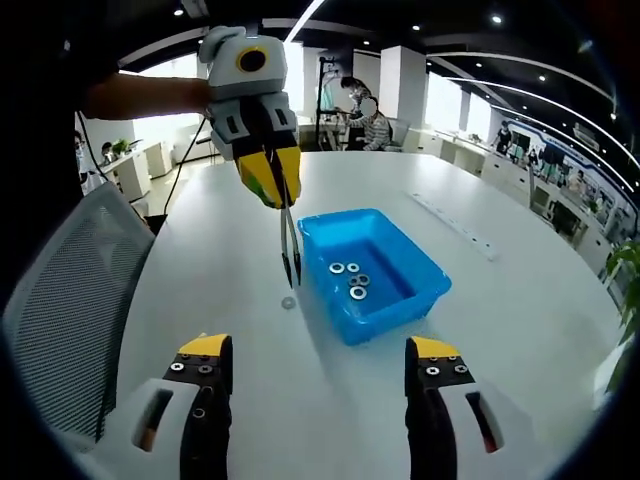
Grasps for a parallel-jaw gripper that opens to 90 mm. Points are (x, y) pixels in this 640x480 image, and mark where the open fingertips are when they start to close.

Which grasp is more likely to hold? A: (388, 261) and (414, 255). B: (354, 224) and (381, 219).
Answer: A

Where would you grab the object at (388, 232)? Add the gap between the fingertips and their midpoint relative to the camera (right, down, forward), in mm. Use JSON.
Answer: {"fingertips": [[305, 283], [337, 277]], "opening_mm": 35, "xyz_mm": [0, 38, 226]}

